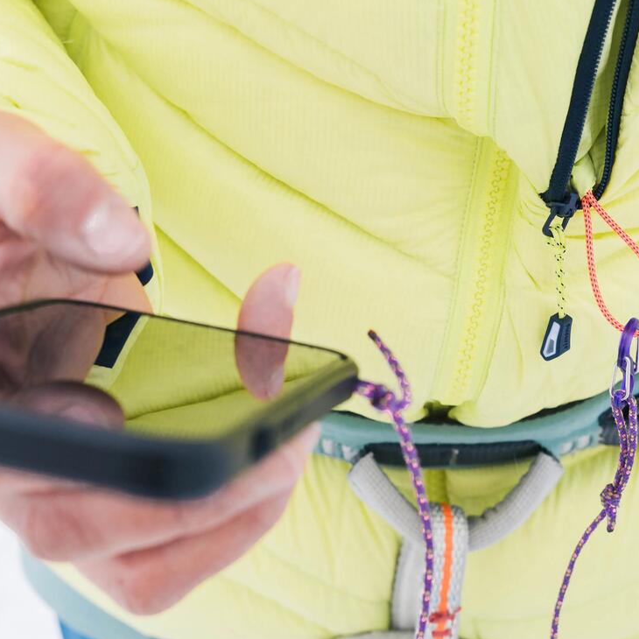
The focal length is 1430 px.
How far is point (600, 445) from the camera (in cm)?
67.3
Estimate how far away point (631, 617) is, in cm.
69.8
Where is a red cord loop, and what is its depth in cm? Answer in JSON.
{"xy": [636, 251], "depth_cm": 57.3}
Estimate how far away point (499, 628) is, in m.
0.722
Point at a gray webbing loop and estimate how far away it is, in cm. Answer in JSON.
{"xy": [448, 576], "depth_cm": 66.1}
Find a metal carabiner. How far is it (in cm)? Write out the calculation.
Location: (626, 362)
Edge pixels: (620, 402), (634, 317)
Size in pixels = sqrt((634 - 620)^2 + (402 - 317)^2) = 86 px
Physical size ≈ 3.5 cm
Distance from the camera = focal length * physical size / size in pixels = 1430 * 3.5 / 86 = 58.2 cm
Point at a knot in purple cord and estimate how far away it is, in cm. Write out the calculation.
Location: (382, 392)
Edge pixels: (374, 332), (392, 414)
Size in pixels = sqrt((392 - 374)^2 + (414 - 332)^2) = 84 px
Physical size ≈ 3.0 cm
Distance from the camera = focal length * physical size / size in pixels = 1430 * 3.0 / 84 = 51.1 cm
